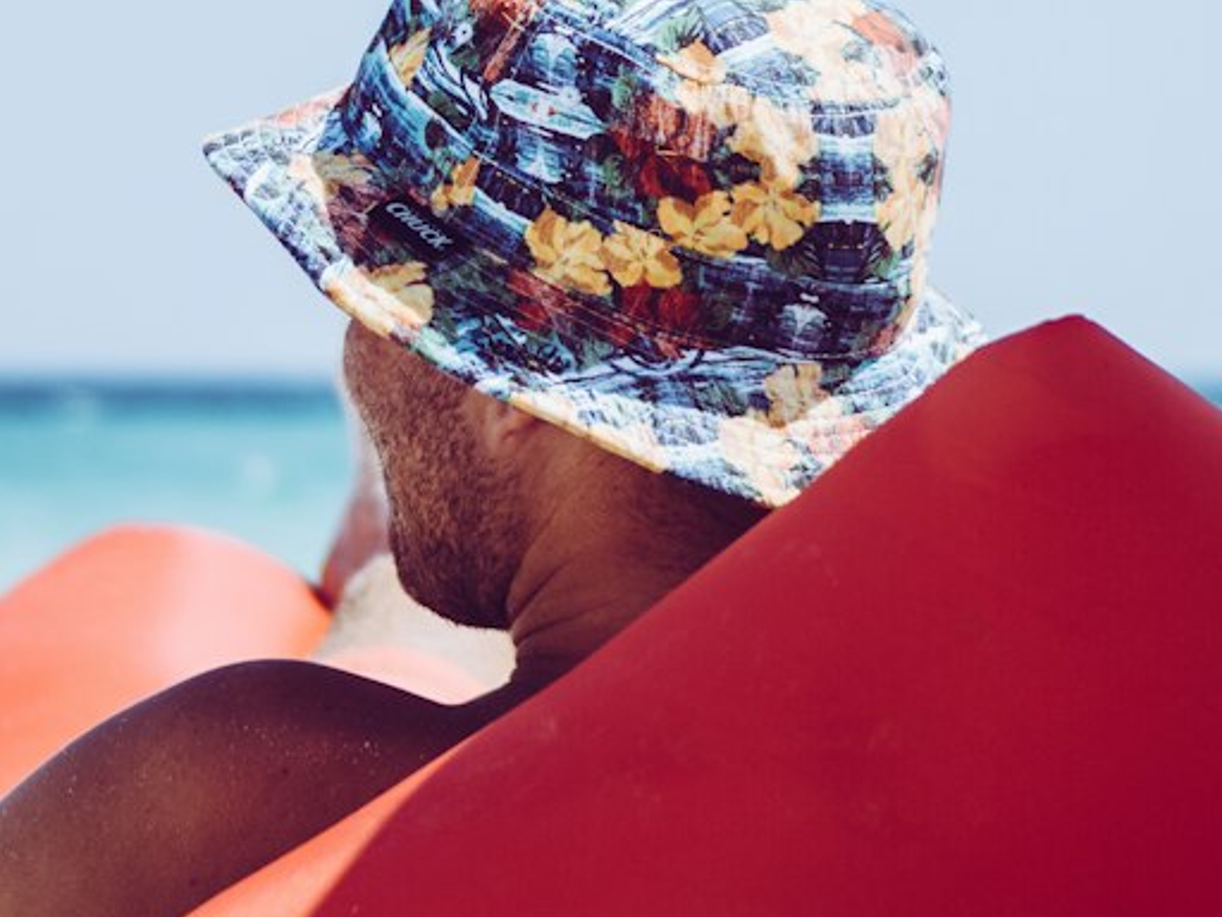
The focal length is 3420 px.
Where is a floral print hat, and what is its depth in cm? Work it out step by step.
Location: (636, 182)
Edges: (227, 132), (972, 325)
Size in pixels = √((972 − 227)² + (325 − 132)²) = 770 px
Physical size ≈ 31.0 cm
Depth = focal length × physical size ÷ size in pixels = 3420 × 31.0 ÷ 770 = 137.7 cm
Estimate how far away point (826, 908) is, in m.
1.196
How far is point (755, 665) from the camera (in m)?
1.234
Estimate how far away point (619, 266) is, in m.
1.362
